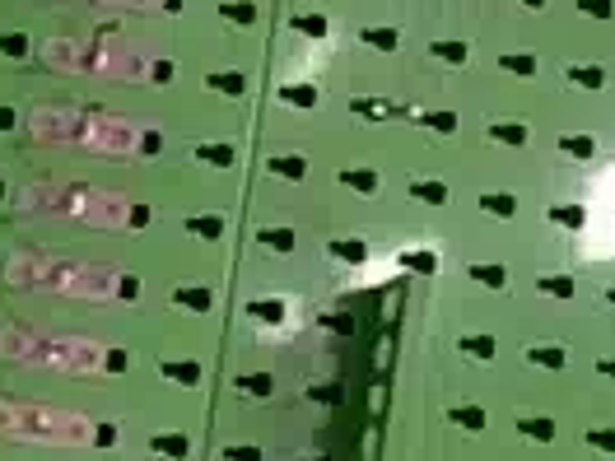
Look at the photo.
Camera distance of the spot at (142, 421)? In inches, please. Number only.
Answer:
25.5
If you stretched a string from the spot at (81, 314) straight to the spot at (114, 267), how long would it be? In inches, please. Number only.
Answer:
1.5
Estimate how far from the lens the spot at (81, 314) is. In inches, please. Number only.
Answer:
25.5
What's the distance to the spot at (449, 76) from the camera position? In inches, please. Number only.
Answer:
28.8
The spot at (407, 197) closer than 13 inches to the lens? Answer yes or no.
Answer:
no
